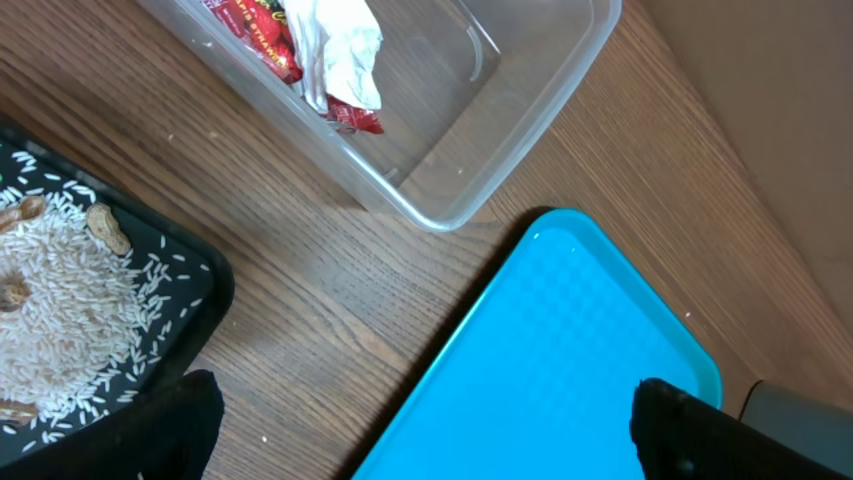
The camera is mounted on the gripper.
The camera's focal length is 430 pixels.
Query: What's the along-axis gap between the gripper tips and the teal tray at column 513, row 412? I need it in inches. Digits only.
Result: 6.9
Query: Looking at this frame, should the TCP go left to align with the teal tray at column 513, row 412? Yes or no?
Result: no
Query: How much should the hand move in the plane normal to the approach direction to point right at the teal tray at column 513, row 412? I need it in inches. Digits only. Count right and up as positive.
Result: (2.7, -7.8)
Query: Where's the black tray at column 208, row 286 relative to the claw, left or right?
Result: left
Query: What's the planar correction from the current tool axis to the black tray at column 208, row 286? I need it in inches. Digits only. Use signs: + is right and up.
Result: (-4.8, -2.2)
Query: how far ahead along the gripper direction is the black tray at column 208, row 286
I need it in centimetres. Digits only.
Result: 13.4
